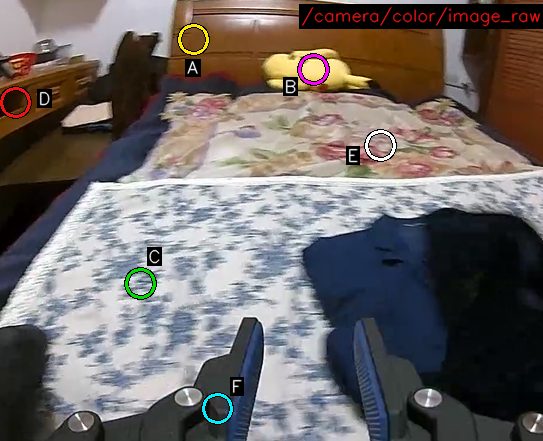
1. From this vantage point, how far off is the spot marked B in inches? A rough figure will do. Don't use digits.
sixty inches
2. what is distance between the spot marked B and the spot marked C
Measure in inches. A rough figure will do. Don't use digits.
fifty-three inches
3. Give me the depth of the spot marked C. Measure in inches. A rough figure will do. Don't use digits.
eighteen inches
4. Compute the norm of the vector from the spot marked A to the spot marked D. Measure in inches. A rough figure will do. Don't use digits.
thirty-five inches
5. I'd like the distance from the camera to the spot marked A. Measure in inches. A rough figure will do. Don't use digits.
sixty-three inches
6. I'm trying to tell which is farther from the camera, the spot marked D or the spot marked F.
the spot marked D
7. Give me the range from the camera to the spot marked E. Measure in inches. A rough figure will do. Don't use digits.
forty-two inches
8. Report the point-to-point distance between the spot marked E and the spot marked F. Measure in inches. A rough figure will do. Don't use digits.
forty-three inches
